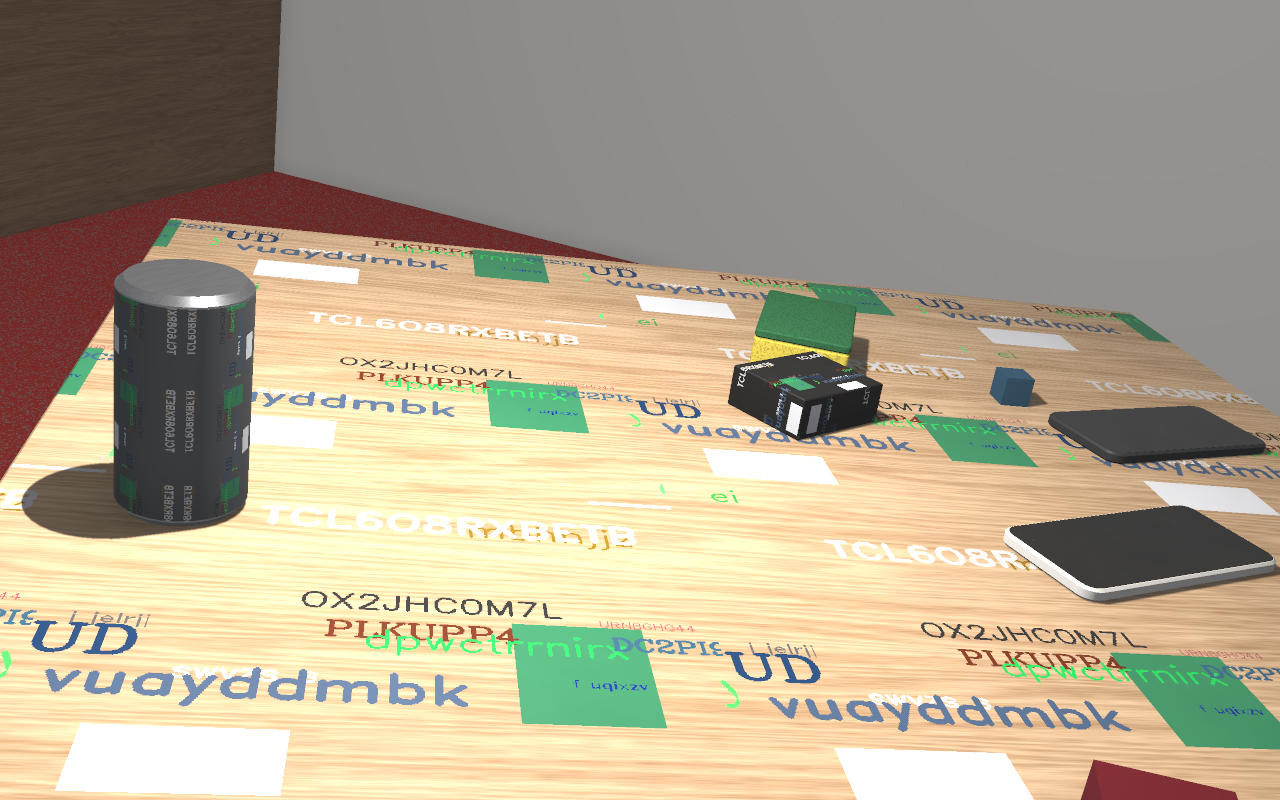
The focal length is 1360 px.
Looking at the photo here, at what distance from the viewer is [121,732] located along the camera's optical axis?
1.743 ft

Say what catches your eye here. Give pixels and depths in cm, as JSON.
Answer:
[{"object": "box", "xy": [804, 394], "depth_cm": 90.5}, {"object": "sponge", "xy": [803, 328], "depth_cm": 101.9}]

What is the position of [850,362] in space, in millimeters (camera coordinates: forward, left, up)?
(1071, -165, 29)

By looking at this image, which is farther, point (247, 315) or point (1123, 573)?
point (1123, 573)

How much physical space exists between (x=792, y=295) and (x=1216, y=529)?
0.379m

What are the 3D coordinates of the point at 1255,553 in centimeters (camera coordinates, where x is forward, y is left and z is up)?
(82.4, -37.2, -9.3)

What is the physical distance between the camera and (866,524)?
802 millimetres

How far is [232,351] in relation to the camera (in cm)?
66.1

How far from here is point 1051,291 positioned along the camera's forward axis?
383.8cm

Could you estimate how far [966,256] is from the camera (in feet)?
12.786

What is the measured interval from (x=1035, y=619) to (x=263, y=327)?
1.819 ft

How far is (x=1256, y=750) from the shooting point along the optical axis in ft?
2.090

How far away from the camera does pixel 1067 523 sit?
0.825m

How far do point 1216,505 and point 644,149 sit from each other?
11.096ft

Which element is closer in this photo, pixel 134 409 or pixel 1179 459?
pixel 134 409

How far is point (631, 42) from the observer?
4078mm

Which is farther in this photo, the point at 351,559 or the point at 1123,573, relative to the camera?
the point at 1123,573

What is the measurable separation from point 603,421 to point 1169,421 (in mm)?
444
